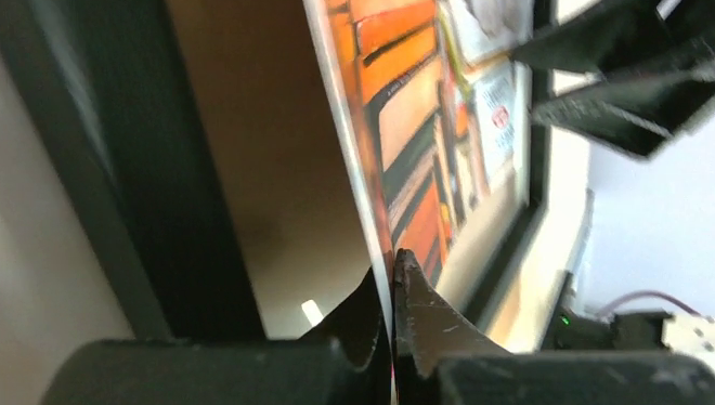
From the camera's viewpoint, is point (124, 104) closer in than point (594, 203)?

Yes.

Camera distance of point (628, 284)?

Approx. 88 cm.

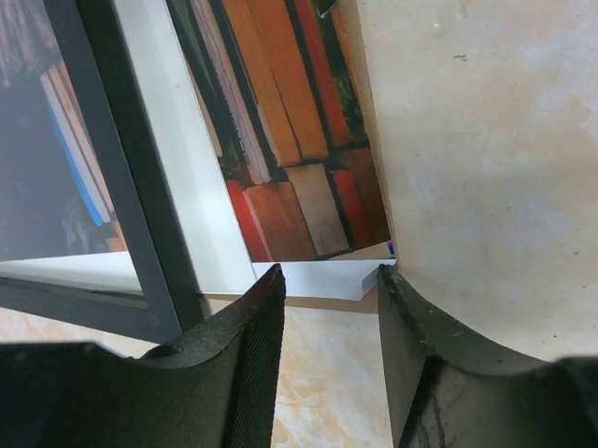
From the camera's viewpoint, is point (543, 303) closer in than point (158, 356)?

No.

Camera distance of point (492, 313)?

Approx. 13 cm.

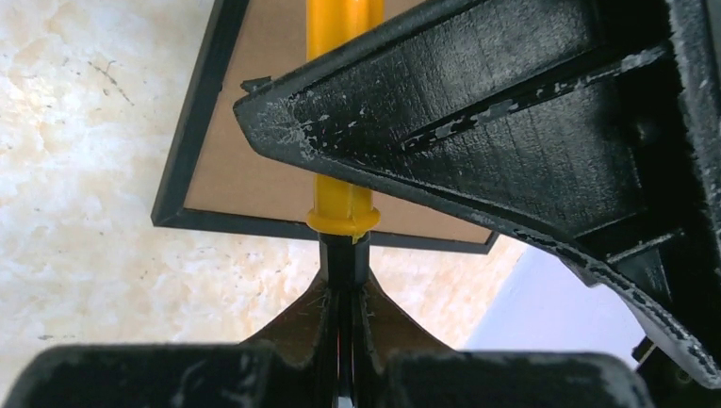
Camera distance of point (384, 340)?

Approx. 7 cm.

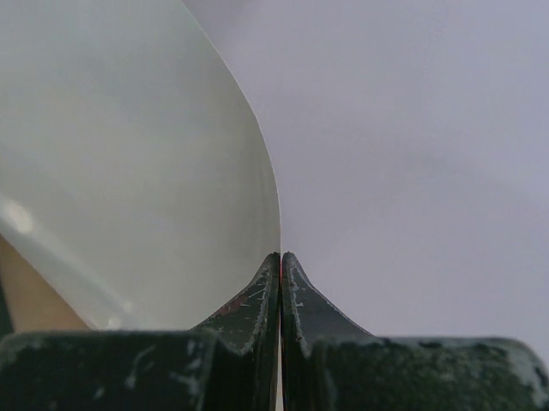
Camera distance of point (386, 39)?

Approx. 58 cm.

